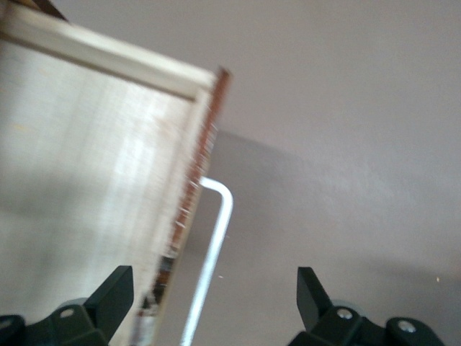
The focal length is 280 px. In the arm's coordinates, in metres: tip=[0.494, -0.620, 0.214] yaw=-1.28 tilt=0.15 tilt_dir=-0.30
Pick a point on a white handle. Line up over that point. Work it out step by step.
White handle: at (216, 238)
Where the gripper would land: (212, 227)
Error right in the image ≈ 0.005 m
Error up in the image ≈ -0.014 m
Image right, in the arm's axes = (cos(yaw), sin(yaw)) = (cos(-1.28), sin(-1.28)) = (0.287, -0.958)
Image up, in the arm's axes = (-sin(yaw), cos(yaw)) = (0.958, 0.287)
Move = error right · image right + error up · image up = 0.005 · (0.287, -0.958) + (-0.014) · (0.958, 0.287) = (-0.012, -0.009) m
Goal = tip + move = (0.494, -0.620) + (-0.012, -0.009) = (0.482, -0.629) m
Length of the move = √((-0.012)² + (-0.009)²) = 0.015 m
Lined up before moving (within 0.02 m)? 0.015 < 0.02, so yes
